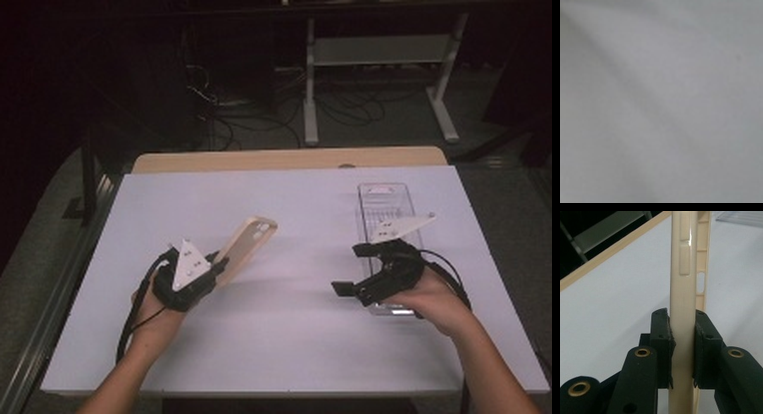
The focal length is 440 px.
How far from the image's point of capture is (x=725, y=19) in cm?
25.9

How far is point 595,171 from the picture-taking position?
209 millimetres

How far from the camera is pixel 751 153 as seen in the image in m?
0.205

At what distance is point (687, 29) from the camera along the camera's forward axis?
0.847 feet

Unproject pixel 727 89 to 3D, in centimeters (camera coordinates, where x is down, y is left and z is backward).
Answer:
(-0.6, -3.3, -22.9)

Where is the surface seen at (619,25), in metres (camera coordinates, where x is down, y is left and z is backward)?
(-0.047, 0.026, -0.269)

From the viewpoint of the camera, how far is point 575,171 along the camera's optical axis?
210mm

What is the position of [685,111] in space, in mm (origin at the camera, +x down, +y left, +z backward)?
(5, -12, -223)

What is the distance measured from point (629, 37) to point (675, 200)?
10.8 centimetres

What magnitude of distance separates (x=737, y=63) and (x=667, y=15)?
2.25 inches

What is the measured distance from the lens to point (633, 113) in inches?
8.93

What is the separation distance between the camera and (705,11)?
0.266 metres

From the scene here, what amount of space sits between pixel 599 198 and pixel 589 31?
0.371 ft

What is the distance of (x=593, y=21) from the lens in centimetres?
27.4

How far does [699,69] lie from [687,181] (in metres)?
0.067

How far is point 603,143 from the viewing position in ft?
0.714
